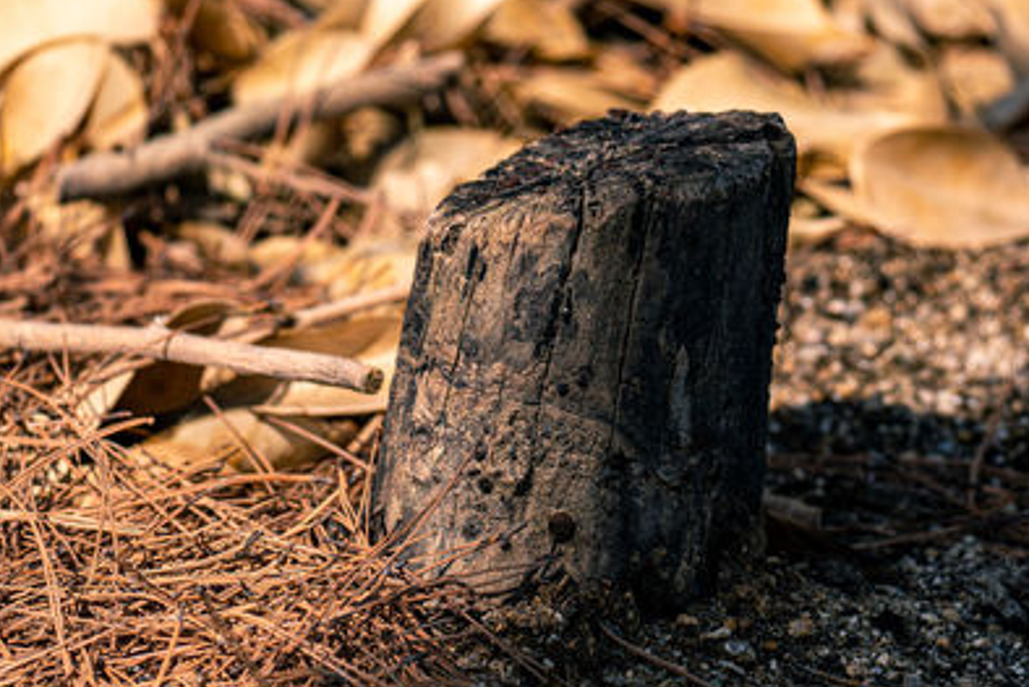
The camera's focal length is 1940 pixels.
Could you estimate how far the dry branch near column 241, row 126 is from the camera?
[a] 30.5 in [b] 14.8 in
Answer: a
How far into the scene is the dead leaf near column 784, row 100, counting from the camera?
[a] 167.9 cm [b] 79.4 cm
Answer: b
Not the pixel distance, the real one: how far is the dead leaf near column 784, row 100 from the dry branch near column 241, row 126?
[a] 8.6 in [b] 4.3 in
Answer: a
